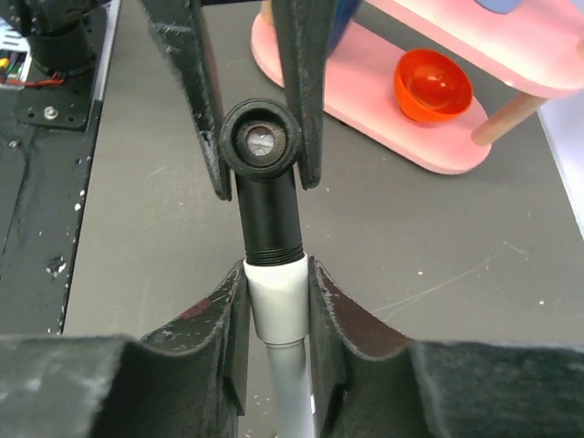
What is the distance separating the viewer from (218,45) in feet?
1.696

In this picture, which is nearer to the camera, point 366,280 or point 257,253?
point 257,253

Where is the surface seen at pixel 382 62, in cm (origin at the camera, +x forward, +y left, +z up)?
(54.5, -13.9, 24.5)

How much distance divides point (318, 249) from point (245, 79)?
264mm

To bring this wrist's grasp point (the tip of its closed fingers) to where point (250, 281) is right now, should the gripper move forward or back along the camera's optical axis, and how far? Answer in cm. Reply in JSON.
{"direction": "back", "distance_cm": 2.5}

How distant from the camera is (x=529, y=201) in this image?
1.815 feet

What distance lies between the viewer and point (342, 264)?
43.7 cm

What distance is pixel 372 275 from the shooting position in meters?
0.441

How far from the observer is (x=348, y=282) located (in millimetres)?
430

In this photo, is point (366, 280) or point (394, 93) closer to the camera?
point (366, 280)

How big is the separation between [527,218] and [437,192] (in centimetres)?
15.7

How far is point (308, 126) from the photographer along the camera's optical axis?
0.110 metres

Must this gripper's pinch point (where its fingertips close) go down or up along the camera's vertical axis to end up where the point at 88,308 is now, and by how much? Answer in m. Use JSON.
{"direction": "down", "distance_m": 0.067}

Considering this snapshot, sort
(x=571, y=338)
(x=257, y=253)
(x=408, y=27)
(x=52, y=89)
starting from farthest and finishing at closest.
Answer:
(x=408, y=27), (x=571, y=338), (x=52, y=89), (x=257, y=253)

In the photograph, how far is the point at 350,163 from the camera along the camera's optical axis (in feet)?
1.624

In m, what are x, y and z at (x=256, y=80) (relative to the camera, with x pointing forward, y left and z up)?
(0.509, 0.050, 0.202)

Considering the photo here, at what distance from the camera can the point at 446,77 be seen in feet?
1.623

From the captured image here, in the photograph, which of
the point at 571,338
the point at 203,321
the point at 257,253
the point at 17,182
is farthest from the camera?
the point at 571,338

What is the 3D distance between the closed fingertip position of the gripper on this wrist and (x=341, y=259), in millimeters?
298

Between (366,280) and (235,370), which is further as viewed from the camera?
(366,280)

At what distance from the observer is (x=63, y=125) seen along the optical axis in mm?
408

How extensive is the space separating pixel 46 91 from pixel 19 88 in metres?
0.031

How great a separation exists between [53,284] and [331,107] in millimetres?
391

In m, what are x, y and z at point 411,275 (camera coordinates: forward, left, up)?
(0.454, -0.152, -0.068)

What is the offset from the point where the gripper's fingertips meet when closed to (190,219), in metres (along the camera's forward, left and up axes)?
(0.263, 0.113, 0.023)

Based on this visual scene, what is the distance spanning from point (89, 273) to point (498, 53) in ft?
1.529
